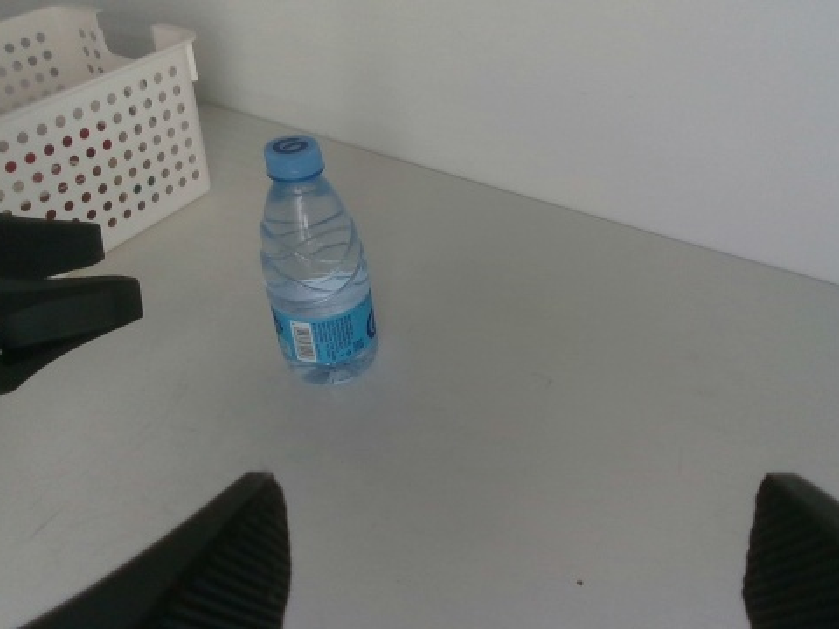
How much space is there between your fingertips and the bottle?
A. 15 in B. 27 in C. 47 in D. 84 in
A. 15 in
